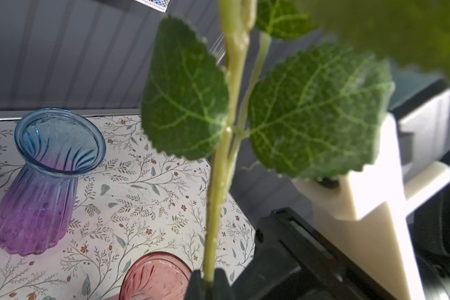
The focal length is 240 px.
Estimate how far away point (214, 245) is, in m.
0.088
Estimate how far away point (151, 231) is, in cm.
55.0
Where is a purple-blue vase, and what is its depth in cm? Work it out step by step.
Pixel: (60, 143)
Endpoints: (30, 253), (68, 111)
Apparent size = √((68 − 30)² + (253 − 111)²) = 147 px
True size ≈ 21.9 cm
Distance from the camera = focal length × true size / apparent size = 240 × 21.9 / 147 = 35.8 cm
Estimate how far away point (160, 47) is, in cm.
7.2
